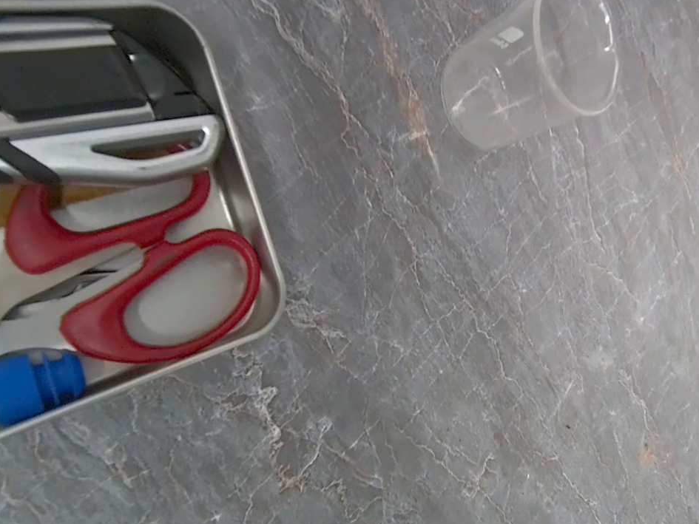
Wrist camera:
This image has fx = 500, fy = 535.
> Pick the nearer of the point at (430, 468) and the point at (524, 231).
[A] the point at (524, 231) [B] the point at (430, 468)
[B]
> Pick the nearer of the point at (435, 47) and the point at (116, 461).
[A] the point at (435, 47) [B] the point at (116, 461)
[B]
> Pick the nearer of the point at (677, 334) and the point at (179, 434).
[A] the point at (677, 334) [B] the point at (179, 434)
[B]
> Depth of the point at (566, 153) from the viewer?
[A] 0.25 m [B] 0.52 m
[A]
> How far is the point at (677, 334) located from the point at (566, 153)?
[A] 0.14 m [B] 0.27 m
[A]
